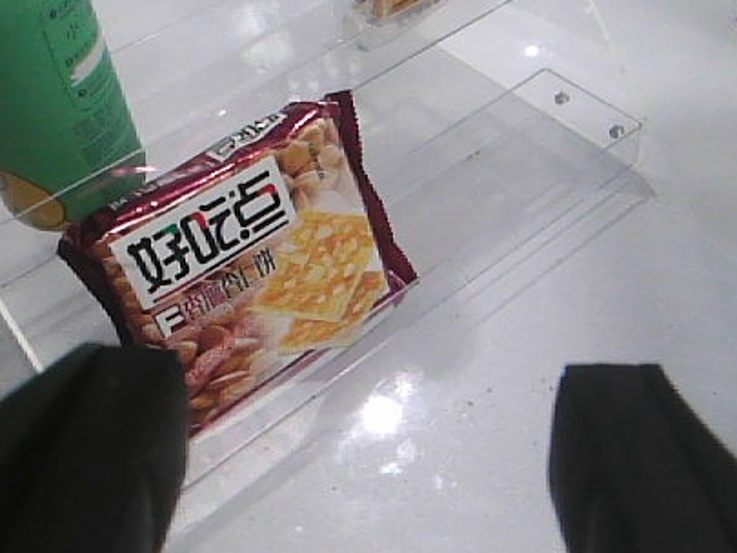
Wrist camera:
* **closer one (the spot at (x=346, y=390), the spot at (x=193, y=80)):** spot at (x=346, y=390)
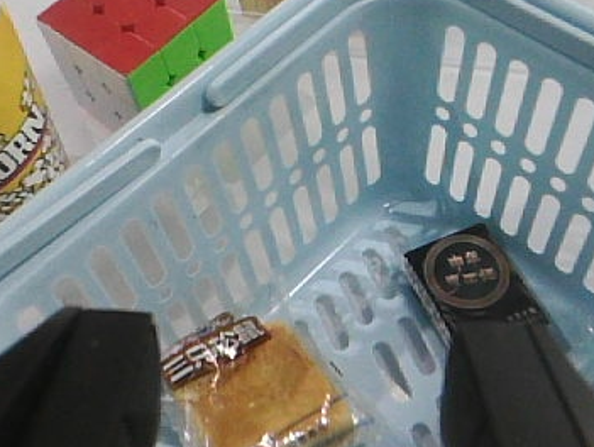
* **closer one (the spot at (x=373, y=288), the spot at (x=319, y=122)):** spot at (x=319, y=122)
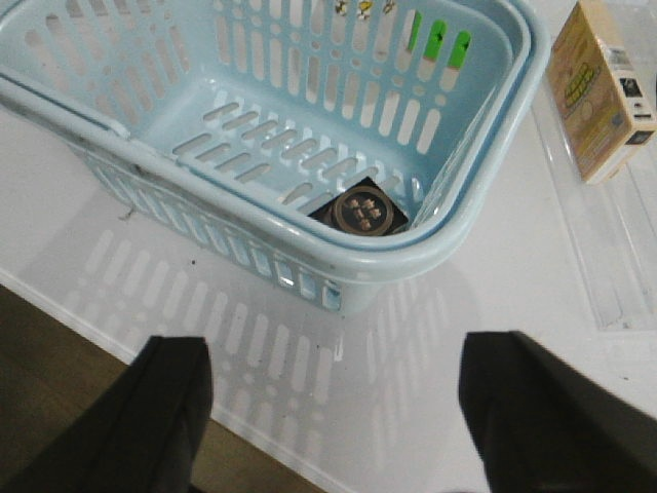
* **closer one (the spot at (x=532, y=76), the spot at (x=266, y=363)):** spot at (x=532, y=76)
